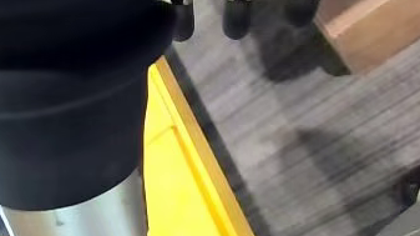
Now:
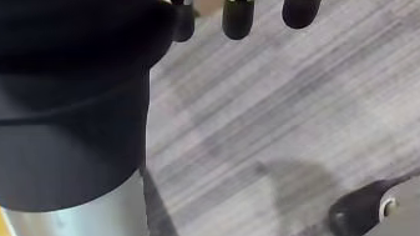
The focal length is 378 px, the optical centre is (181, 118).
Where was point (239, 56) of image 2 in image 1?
[418, 123]
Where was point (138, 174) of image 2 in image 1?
on the gripper
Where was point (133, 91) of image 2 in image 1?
on the gripper
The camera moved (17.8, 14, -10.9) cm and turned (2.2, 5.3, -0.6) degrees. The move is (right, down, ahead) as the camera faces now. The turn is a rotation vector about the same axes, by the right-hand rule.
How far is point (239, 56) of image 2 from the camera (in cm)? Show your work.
Same point in image 1: (418, 123)
Lens distortion: small
With the camera's turn undone = (418, 123) rotated by (-2.2, -5.3, 0.6) degrees = (372, 139)
Parallax in x = 372 − 239 = 133 px
Pixels from centre = 372 − 181 = 191 px
Depth = (focal length × move right − pixels from centre × move ahead) / parallax = (378 × 17.8 − 191 × (-10.9)) / 133 = (6728.4 − (-2081.9)) / 133 = 8810.3 / 133 = 66.2 cm
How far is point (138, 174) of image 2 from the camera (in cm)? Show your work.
Same point in image 1: it moves with the camera, so can't triangulate
Depth ≈ 6.6 cm
